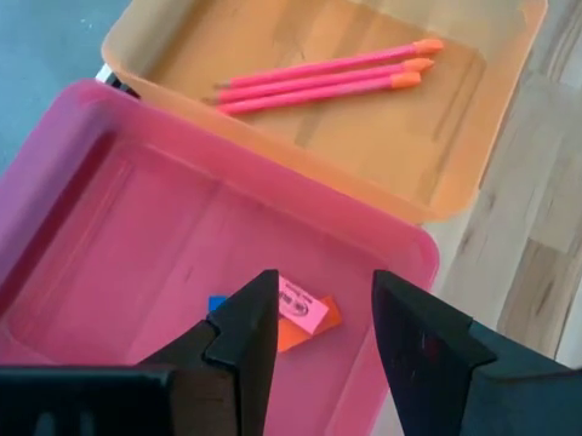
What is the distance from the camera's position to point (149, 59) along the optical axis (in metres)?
0.310

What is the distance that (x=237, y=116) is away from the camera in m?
0.312

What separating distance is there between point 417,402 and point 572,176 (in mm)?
298

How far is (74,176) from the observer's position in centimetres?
28.9

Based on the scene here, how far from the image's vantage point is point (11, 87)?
4.185 ft

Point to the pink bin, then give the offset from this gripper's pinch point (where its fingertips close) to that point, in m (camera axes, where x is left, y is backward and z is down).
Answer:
(89, 244), offset (0.160, -0.180, -0.001)

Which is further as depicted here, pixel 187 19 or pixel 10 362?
pixel 187 19

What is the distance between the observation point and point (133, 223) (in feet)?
0.960

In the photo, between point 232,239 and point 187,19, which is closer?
point 232,239

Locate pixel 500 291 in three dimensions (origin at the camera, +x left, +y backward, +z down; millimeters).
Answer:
(-149, -275, 52)

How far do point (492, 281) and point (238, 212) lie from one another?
0.191m

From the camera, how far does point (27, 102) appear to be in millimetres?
1260

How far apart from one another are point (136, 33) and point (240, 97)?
3.35 inches

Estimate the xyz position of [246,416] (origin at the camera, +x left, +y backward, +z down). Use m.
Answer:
(0.007, -0.064, 0.033)

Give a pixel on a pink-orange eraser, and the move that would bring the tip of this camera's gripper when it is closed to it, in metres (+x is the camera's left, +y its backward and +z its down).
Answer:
(304, 317), offset (0.002, -0.146, 0.045)

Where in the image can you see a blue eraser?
(216,303)

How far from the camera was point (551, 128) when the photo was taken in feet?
1.004

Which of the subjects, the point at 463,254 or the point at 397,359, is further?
the point at 463,254

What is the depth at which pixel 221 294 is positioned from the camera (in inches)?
10.96

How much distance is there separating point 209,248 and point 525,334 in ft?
0.757
